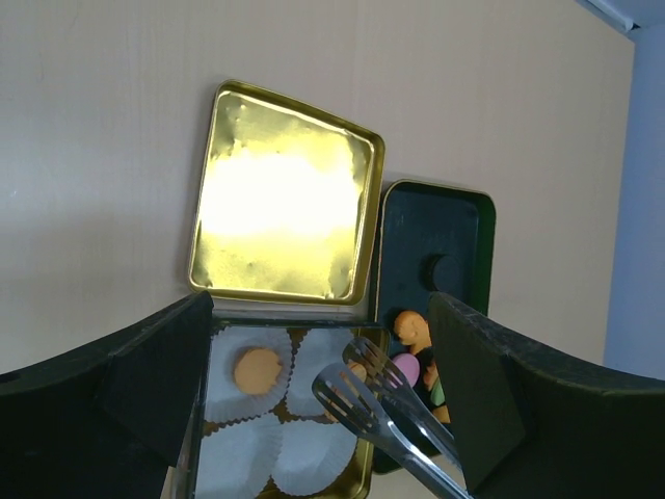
Operator: distance from camera to the black tray near (x=434, y=241)? (in mm)
Robot: approximately 475 mm
Operator: distance from camera to the tan cookie near (x=411, y=327)? (in mm)
Robot: approximately 441 mm
Operator: distance from camera to the paper cup near (x=317, y=451)? (in mm)
Robot: approximately 389 mm
Operator: left shift needed to align gripper with the tan cookie near (x=411, y=327)? Answer yes or no.
Robot: no
